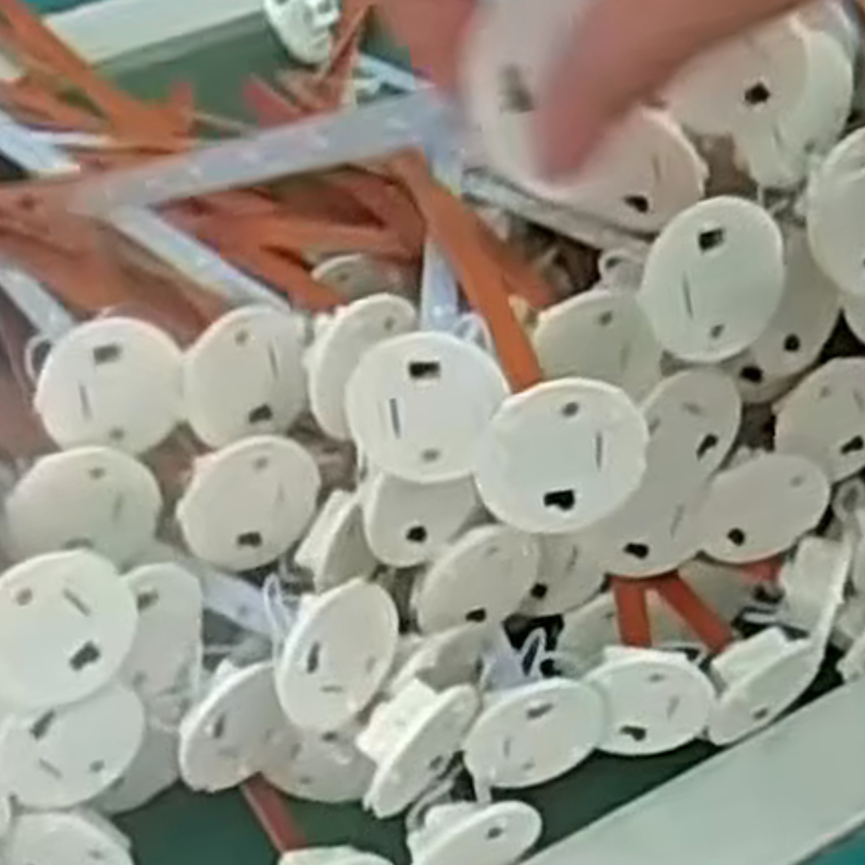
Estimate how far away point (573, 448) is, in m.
0.34
